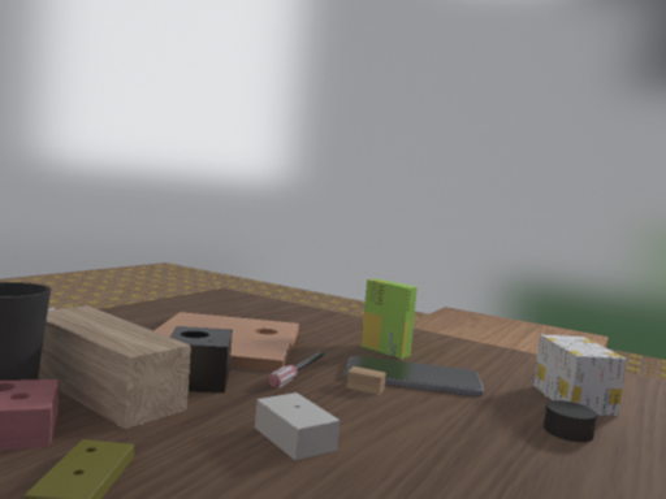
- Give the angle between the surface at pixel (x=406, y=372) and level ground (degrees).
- approximately 0°
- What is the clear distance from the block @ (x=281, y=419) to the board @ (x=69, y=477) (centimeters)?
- approximately 10.5 cm
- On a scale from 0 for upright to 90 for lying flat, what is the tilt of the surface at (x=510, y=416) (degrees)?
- approximately 90°
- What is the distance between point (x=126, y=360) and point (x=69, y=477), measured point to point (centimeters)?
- approximately 10.8 cm
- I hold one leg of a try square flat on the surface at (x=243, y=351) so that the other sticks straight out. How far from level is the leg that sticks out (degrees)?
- approximately 88°
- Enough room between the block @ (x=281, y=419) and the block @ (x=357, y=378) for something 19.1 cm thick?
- no
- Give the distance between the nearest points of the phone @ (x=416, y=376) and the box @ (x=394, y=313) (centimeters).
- approximately 3.4 cm
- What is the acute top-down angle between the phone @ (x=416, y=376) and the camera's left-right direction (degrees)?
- approximately 8°
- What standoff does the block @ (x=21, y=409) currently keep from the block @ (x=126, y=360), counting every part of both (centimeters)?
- approximately 2.4 cm
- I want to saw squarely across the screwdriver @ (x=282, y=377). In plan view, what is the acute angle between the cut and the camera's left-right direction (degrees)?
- approximately 22°
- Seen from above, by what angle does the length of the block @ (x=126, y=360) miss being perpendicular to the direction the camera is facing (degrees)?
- approximately 39°
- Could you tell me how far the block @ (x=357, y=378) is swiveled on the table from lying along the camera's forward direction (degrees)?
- approximately 70°
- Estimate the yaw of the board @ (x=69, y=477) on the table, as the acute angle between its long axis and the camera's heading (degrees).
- approximately 1°
